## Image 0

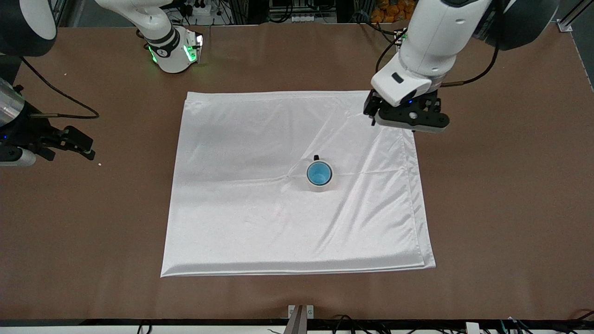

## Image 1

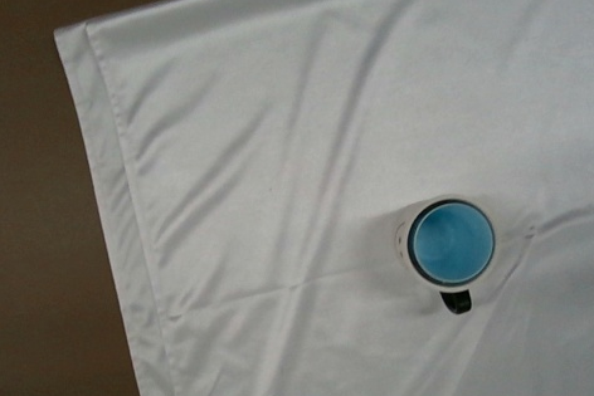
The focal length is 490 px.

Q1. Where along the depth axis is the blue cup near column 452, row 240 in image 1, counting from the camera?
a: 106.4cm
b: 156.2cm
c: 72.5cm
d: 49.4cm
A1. d: 49.4cm

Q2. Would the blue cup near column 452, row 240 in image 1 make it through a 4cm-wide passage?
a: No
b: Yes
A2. a: No

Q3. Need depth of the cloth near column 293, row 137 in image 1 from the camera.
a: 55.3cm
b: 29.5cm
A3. a: 55.3cm

